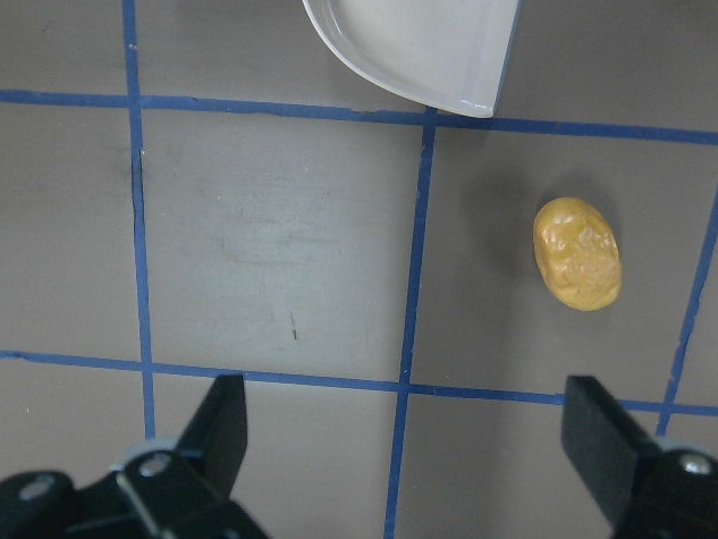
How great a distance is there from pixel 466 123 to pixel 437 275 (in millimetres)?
126

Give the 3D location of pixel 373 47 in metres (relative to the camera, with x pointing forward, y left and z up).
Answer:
(0.411, -0.012, 0.174)

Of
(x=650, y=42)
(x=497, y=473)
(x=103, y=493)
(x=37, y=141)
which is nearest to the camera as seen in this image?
(x=103, y=493)

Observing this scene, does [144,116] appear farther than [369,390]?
No

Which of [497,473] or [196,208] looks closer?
[196,208]

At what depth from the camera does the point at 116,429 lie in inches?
19.04

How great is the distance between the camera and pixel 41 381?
0.478 meters

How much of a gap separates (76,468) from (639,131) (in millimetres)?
577

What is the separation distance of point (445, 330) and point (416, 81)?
0.207m

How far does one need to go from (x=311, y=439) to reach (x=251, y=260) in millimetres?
172

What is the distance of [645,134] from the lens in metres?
0.414

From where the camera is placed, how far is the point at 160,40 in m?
0.414

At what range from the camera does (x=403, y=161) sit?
427 millimetres

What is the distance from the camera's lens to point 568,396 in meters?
0.139

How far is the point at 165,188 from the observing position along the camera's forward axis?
0.436 metres

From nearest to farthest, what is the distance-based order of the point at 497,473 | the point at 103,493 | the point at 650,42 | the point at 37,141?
the point at 103,493
the point at 650,42
the point at 37,141
the point at 497,473

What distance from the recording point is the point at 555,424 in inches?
18.24

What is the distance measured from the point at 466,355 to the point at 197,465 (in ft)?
1.227

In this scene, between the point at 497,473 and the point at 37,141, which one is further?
the point at 497,473

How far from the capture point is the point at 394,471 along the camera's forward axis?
0.479 metres

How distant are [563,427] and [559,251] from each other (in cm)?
27.3

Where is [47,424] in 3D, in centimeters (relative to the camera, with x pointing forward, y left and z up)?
(48.6, 28.9, -14.4)

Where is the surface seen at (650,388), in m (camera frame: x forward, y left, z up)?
(0.454, -0.254, -0.104)
